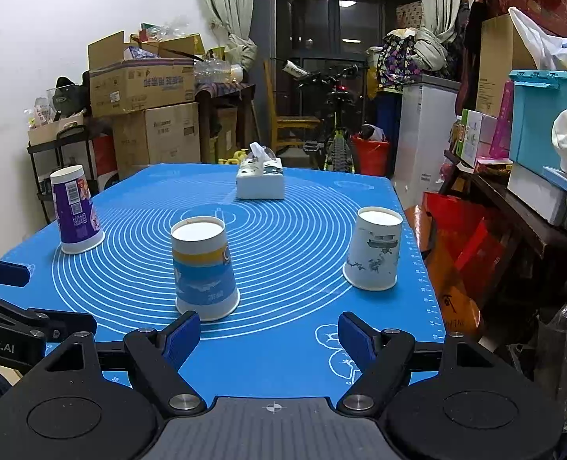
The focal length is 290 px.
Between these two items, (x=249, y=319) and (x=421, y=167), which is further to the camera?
(x=421, y=167)

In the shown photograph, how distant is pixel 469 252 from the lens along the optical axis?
79.4cm

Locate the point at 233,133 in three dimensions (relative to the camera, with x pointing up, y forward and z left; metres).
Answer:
(0.676, 1.967, 0.345)

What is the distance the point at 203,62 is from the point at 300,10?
2.13 metres

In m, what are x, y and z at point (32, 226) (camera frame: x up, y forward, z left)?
(0.043, 1.130, 1.314)

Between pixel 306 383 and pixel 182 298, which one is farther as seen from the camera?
pixel 182 298

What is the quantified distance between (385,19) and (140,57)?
8.818 ft

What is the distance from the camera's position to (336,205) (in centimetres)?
54.9

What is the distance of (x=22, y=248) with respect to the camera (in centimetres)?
38.1

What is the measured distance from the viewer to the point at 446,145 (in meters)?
1.36

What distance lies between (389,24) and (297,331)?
339.6 centimetres

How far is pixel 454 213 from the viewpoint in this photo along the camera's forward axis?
3.411 ft

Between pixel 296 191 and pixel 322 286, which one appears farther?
pixel 296 191

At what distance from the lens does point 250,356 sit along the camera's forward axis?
0.773 feet

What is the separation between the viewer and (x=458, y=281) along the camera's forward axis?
0.72 meters

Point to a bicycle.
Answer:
(334,130)

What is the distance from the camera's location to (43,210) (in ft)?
3.84

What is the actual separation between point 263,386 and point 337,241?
0.26 metres
